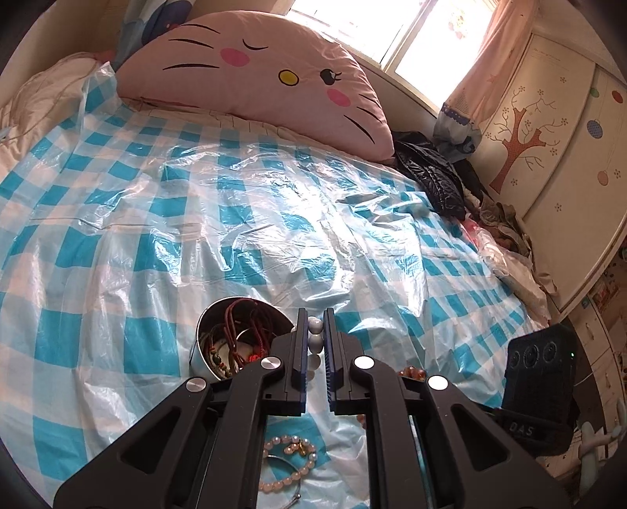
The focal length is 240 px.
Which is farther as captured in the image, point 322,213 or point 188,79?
point 188,79

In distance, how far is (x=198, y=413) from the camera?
0.177 feet

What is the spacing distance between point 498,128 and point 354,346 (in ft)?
6.358

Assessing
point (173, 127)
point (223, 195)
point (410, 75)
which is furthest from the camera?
point (410, 75)

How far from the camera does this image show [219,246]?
0.971 feet

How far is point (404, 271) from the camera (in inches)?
16.93

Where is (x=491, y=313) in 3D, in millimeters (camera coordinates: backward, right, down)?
(-476, 460, 147)

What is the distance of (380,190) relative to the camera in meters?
0.687

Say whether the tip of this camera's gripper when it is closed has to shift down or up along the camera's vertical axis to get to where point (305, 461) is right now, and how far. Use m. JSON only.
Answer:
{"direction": "down", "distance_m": 0.146}

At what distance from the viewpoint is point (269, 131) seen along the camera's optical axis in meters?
0.697

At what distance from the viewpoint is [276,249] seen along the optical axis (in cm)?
34.0

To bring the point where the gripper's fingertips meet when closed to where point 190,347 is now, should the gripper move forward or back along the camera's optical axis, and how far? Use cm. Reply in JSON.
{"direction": "forward", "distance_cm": 6.4}

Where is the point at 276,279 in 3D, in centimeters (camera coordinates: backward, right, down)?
(-30.6, -4.5, 3.1)

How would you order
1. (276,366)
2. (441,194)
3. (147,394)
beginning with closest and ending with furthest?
1. (276,366)
2. (147,394)
3. (441,194)

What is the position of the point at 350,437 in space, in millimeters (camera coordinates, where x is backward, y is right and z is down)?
(-185, 38, 178)

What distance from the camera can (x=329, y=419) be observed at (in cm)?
19.9

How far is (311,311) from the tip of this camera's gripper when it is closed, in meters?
0.164

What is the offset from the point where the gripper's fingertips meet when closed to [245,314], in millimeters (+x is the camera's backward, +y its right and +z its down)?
(-91, -63, 22)

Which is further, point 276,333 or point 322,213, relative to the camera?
point 322,213

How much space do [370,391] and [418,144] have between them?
1.260 m

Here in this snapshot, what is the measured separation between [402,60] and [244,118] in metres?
1.018

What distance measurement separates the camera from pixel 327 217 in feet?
1.490

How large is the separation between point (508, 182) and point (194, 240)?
1744 mm

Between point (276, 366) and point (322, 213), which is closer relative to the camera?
point (276, 366)

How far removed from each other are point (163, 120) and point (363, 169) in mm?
664

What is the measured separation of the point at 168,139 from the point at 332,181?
45.1 cm

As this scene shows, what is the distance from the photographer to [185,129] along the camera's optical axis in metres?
0.537
